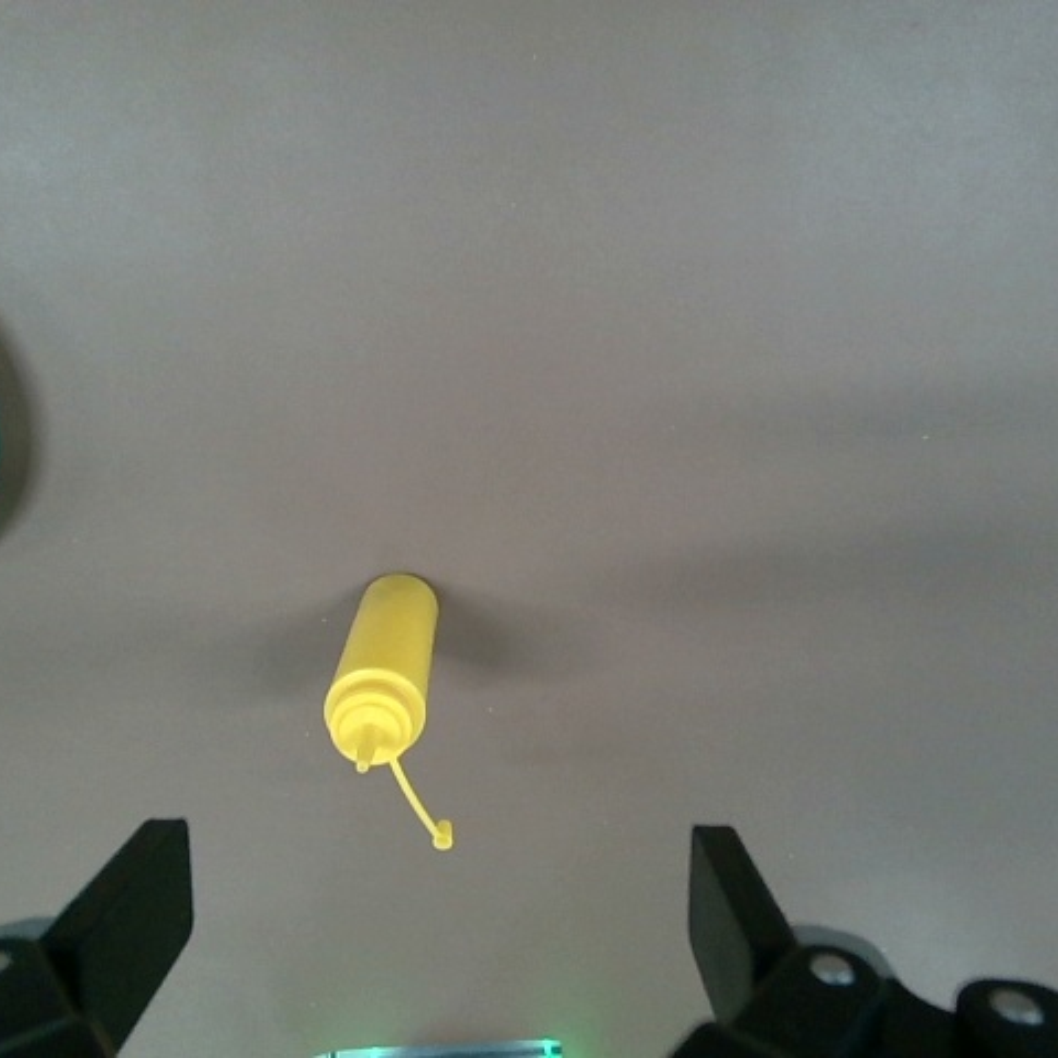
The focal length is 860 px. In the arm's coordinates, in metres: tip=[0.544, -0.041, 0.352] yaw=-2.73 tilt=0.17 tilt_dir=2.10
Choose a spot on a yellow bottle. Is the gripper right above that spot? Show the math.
Yellow bottle: at (378, 693)
Where the gripper would land: (466, 463)
Offset right in the image ≈ -0.042 m
Offset up in the image ≈ -0.078 m
Image right, in the arm's axes = (cos(yaw), sin(yaw)) = (cos(-2.73), sin(-2.73)) = (-0.916, -0.400)
Image up, in the arm's axes = (-sin(yaw), cos(yaw)) = (0.400, -0.916)
Move = offset right * image right + offset up * image up = -0.042 * (-0.916, -0.400) + (-0.078) * (0.400, -0.916) = (0.007, 0.088) m
New position = tip + move = (0.544, -0.041) + (0.007, 0.088) = (0.551, 0.047) m
Length of the move = sqrt(0.007^2 + 0.088^2) = 0.088 m
Lined up (within 0.02 m)? 0.088 >= 0.02, so no
